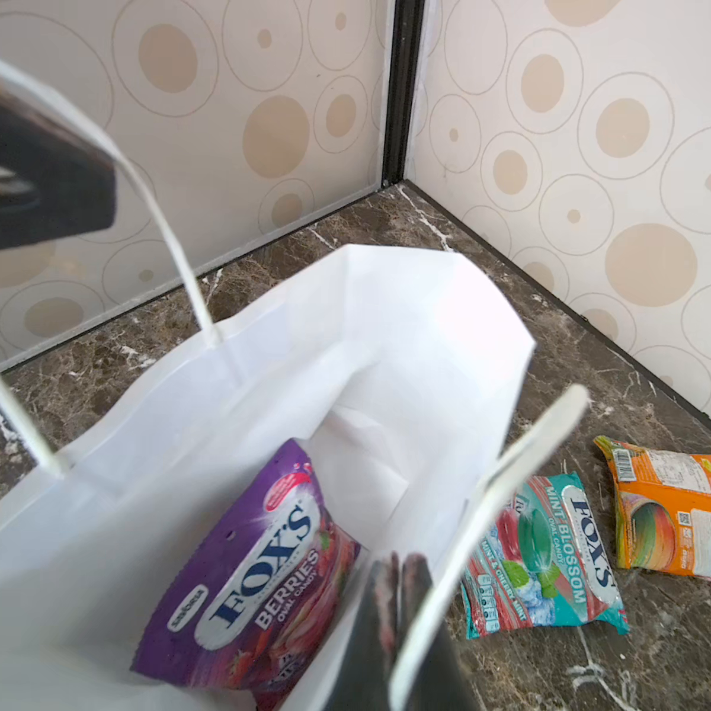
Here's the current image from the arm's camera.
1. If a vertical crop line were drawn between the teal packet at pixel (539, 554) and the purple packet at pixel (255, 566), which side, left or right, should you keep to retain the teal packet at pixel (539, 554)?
right
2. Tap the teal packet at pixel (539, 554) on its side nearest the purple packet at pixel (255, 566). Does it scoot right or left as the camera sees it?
right
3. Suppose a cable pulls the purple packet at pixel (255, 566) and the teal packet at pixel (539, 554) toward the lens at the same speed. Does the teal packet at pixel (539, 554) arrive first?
no
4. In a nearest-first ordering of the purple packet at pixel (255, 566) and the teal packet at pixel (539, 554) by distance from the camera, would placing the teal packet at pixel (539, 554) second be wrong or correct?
correct
